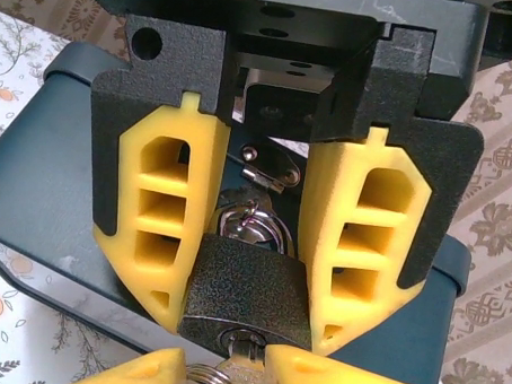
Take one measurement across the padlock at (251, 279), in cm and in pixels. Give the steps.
True span ≈ 2.8 cm
Edges: (194, 267), (307, 292)
Span in the image = √((307 − 194)² + (292 − 267)²) = 116 px
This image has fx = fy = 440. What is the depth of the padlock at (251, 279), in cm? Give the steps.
Depth = focal length × true span / span in the image = 440 × 2.8 / 116 = 10.6 cm
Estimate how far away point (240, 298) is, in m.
0.103
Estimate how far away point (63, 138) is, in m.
0.142
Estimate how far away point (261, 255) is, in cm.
10.9
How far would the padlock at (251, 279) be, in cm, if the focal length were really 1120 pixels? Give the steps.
Depth = focal length × true span / span in the image = 1120 × 2.8 / 116 = 27.0 cm
